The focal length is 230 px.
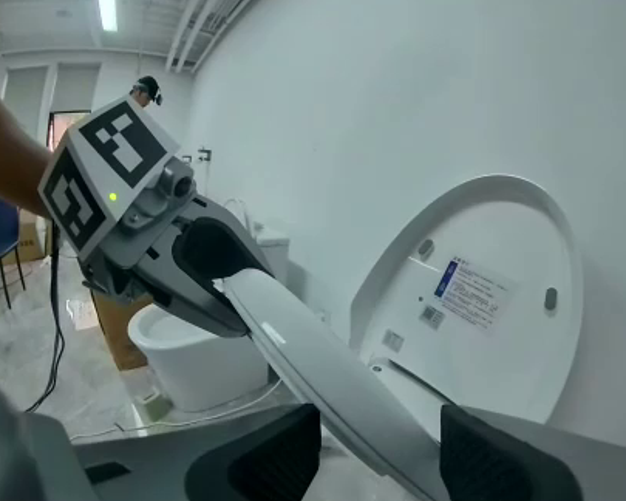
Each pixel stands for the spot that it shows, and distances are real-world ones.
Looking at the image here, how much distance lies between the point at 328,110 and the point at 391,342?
2.680ft

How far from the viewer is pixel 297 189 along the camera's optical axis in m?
0.985

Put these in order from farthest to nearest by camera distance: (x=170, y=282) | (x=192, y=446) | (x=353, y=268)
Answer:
(x=353, y=268) → (x=170, y=282) → (x=192, y=446)

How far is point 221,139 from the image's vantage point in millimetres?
1919

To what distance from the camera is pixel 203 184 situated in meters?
2.314

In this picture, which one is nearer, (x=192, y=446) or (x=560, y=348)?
(x=192, y=446)

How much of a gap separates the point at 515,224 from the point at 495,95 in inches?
12.09

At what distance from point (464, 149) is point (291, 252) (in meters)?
0.761

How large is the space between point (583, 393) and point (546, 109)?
593 millimetres

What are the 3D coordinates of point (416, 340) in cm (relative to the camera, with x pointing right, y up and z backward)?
(21.4, -18.9, -43.4)

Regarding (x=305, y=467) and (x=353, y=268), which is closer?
(x=305, y=467)

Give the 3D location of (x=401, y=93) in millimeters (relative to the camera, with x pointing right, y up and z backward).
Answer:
(216, 449, -584)

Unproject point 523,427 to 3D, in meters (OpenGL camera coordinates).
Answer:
(0.062, -0.053, -0.039)

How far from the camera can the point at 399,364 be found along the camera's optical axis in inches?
17.75

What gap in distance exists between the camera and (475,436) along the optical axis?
0.152 ft

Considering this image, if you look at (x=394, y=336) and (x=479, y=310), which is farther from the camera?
(x=394, y=336)

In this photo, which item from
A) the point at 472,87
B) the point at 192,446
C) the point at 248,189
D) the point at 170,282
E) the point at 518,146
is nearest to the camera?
the point at 192,446

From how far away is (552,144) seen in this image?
0.962 feet

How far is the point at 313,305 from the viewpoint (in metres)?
0.922

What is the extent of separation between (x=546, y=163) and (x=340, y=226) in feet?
1.931

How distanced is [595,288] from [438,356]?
0.342m

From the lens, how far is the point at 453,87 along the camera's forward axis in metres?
0.461

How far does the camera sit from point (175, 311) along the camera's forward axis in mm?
170
